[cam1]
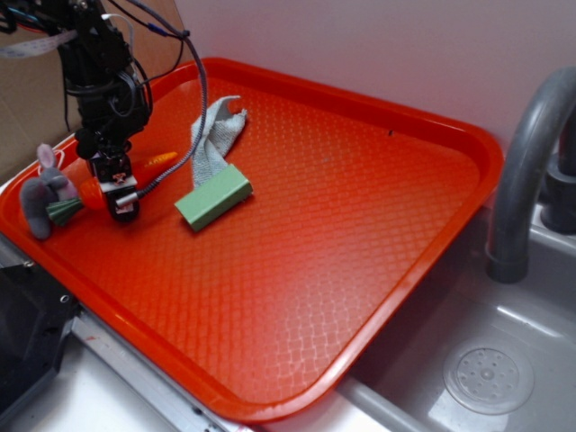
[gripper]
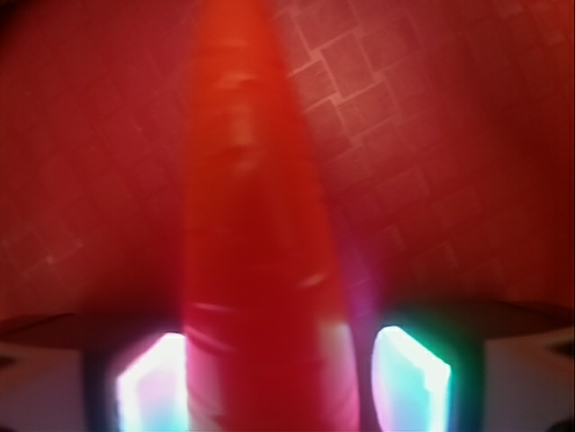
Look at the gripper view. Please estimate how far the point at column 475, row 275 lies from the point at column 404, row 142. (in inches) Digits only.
1.4
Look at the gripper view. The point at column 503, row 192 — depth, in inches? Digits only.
2.5
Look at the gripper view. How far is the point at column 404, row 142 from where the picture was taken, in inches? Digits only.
2.4
